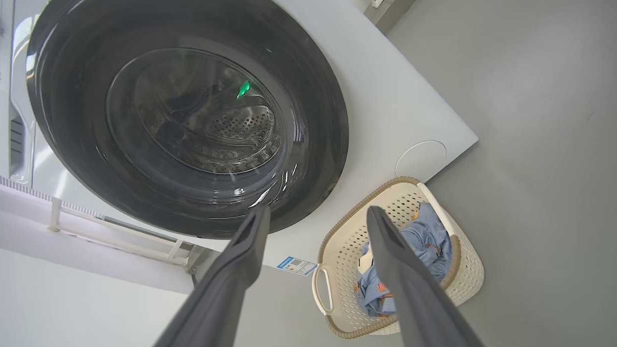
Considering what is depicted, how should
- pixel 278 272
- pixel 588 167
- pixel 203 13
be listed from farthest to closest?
pixel 278 272 → pixel 588 167 → pixel 203 13

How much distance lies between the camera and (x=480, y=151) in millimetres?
475

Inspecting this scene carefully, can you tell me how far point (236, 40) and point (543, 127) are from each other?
0.50 m

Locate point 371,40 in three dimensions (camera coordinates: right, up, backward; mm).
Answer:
(88, 185, -341)

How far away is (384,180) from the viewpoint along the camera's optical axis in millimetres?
509

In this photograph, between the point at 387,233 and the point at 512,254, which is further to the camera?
the point at 512,254

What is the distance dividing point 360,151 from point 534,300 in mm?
327

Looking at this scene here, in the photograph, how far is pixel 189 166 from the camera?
0.49m

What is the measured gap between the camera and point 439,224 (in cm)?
38.4

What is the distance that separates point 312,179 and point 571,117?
1.391 ft

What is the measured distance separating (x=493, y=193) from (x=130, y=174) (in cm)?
64.0

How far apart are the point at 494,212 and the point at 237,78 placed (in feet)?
1.55

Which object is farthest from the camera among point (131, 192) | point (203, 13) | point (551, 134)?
point (131, 192)

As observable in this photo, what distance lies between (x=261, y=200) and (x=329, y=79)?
26.7 cm

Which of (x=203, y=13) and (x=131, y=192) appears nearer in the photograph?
(x=203, y=13)

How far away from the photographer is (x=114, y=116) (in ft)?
1.24

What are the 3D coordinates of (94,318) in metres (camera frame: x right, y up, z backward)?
(-1.128, -0.765, -1.271)

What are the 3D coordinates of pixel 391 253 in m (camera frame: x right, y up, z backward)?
(0.028, -0.027, -0.082)

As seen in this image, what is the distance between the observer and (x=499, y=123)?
1.533 ft

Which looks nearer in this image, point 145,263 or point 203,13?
point 203,13

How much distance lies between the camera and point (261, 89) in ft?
1.22

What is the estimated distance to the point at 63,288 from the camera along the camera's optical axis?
128.8 centimetres

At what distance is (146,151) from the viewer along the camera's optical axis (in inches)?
17.51
